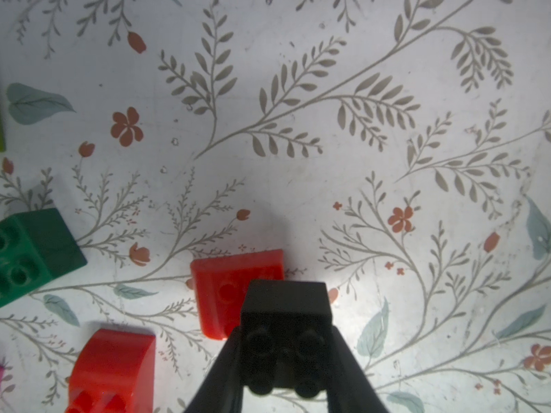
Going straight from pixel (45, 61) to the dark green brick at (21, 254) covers 0.08 meters.
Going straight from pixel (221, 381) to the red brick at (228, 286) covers 0.04 meters.
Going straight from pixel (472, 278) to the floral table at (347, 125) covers 0.10 meters.
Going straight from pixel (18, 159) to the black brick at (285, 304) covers 0.15 meters.
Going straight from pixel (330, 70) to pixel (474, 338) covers 0.15 meters.
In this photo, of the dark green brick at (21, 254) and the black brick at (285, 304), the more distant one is the dark green brick.
